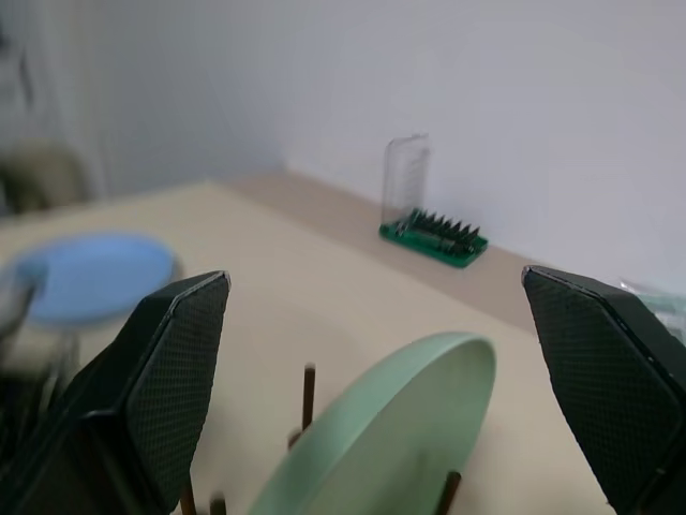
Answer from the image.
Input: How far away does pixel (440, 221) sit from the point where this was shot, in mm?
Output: 724 mm from the camera.
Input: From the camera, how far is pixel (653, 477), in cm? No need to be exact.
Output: Somewhere near 6 cm.
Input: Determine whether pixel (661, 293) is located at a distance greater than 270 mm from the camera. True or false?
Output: true
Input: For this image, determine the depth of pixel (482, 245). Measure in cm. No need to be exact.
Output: About 66 cm from the camera.
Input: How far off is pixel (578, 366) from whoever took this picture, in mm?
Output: Looks like 79 mm.
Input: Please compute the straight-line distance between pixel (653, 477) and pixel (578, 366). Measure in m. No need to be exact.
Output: 0.02 m or so.
